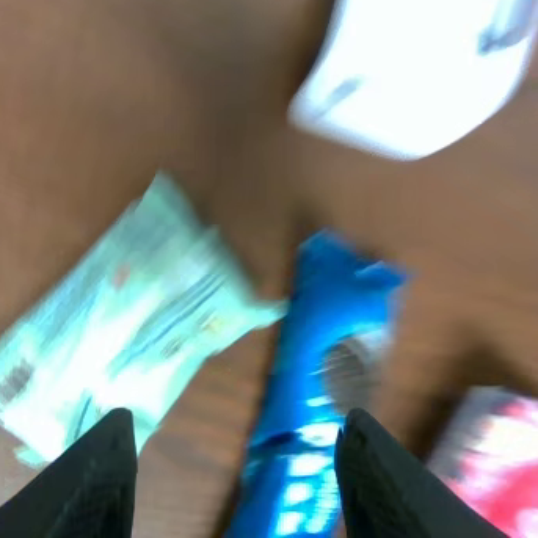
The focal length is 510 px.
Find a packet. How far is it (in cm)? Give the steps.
Pixel: (107, 348)
Edges: (49, 292), (165, 410)
Size in pixels = sqrt((165 - 49)^2 + (410 - 292)^2) = 165 px
True size: about 6.6 cm
Depth = focal length * true size / size in pixels = 510 * 6.6 / 165 = 20.4 cm
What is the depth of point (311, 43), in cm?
28.2
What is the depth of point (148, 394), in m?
0.20
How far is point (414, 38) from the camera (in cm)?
22.1
